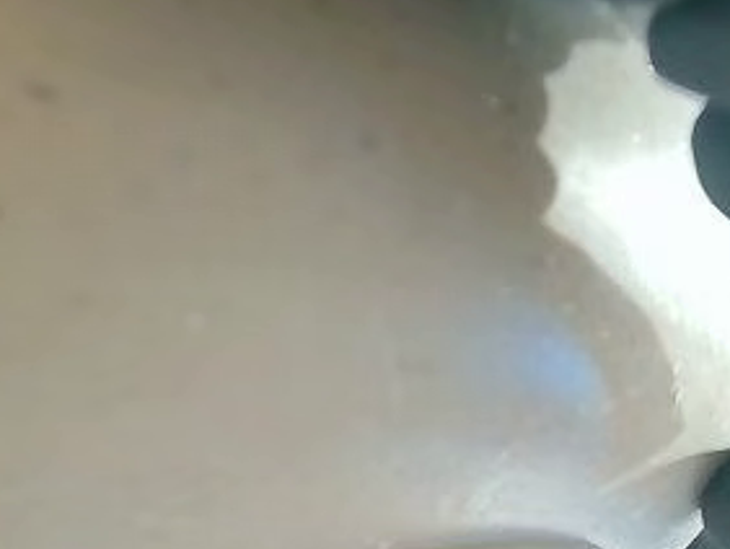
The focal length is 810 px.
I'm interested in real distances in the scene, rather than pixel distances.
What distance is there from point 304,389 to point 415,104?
0.086ft

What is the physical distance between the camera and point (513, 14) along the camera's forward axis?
7.7 cm

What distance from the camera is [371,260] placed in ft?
0.242

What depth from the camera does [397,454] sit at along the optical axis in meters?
0.084

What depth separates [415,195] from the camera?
7.5 cm

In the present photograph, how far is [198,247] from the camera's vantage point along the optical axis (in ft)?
0.216

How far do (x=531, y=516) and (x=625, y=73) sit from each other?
0.185 feet

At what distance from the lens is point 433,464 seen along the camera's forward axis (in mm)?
88

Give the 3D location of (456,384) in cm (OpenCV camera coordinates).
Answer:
(0.9, 1.1, 8.4)

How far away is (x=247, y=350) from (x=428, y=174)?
0.022 metres

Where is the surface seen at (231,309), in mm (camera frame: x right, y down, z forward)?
(-10, 3, 68)

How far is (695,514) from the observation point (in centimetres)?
13.3

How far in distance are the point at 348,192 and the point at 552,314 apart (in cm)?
2.9

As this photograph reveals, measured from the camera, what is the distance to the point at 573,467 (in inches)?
4.07

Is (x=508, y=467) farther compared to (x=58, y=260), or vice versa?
(x=508, y=467)

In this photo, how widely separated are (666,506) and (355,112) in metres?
0.088

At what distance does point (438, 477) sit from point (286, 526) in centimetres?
1.8

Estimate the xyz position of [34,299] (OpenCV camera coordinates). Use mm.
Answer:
(-22, 2, 62)

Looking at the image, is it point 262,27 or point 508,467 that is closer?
point 262,27

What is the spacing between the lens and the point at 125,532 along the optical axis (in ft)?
0.241

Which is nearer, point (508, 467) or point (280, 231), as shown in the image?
point (280, 231)
